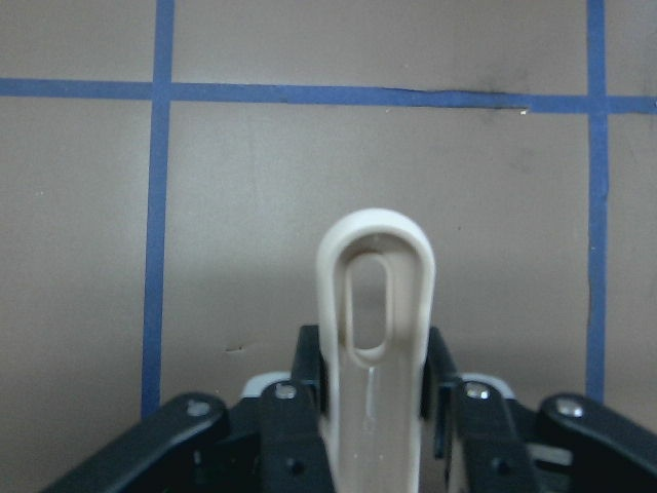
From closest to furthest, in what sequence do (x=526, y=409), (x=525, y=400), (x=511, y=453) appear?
1. (x=511, y=453)
2. (x=526, y=409)
3. (x=525, y=400)

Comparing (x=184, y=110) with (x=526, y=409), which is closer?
(x=526, y=409)

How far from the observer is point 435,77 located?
0.264m

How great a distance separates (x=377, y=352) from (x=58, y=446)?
20.5 centimetres

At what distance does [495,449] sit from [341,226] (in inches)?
2.58

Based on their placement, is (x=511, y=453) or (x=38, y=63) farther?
(x=38, y=63)

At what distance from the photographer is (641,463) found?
3.49 inches

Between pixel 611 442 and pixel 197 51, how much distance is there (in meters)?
0.262

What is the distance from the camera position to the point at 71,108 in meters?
0.265

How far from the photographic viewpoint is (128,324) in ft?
0.846

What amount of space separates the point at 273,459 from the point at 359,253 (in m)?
0.065

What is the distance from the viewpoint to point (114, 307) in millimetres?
258

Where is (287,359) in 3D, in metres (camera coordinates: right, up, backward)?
(-0.024, -0.062, -0.256)

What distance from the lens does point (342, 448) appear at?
160 mm

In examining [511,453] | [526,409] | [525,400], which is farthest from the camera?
[525,400]

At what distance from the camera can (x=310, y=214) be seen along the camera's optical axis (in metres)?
0.260

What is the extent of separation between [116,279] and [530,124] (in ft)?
0.796

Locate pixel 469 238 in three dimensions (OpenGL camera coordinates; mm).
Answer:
(74, 3, -258)

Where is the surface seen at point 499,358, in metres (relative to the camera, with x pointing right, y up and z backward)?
(0.089, -0.061, -0.254)

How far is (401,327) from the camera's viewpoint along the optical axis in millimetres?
143

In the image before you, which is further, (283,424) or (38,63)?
(38,63)

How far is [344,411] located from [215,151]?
0.545ft

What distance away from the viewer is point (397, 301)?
5.61 inches
